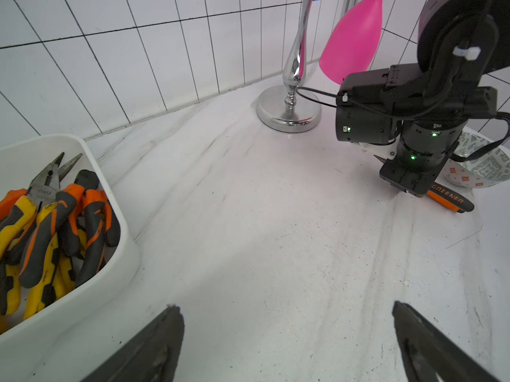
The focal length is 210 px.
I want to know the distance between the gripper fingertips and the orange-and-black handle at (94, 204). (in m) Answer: About 0.281m.
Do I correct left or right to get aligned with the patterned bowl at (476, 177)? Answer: Right.
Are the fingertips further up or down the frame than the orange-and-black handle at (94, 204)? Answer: Down.
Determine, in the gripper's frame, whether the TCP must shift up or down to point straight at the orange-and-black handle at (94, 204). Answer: Down.
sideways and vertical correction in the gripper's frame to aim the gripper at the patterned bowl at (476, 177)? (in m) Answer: Right: 0.324m; down: 0.053m.
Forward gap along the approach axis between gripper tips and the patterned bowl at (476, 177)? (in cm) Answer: About 26.7cm.
